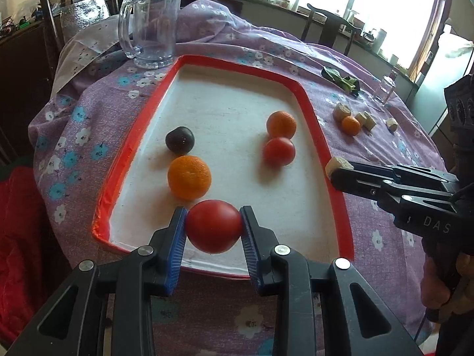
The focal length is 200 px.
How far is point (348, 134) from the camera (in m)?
0.29
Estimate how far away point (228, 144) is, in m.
0.22
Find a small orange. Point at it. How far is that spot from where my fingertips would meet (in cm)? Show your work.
Where the fingertips would meet: at (213, 213), depth ≈ 13.1 cm
Small orange: at (189, 179), depth ≈ 15.2 cm
Forward = object depth - fingertip depth = 15.2 - 13.1 = 2.1 cm
Right of the fingertips ≈ -1.8 cm
Down from the fingertips ≈ -2.0 cm
Straight-line distance = √(forward² + right² + down²) = √(2.1² + (-1.8)² + (-2.0)²) = 3.4 cm
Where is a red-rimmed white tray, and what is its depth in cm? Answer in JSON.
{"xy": [226, 102], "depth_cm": 27.5}
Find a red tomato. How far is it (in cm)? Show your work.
Location: (213, 222)
Opposite edges: (189, 210), (236, 241)
Size in the image = √((236 - 189)² + (241 - 210)²) = 56 px
True size ≈ 3.1 cm
Distance = focal length × true size / size in the image = 200 × 3.1 / 56 = 11.1 cm
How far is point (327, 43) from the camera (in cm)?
118.1
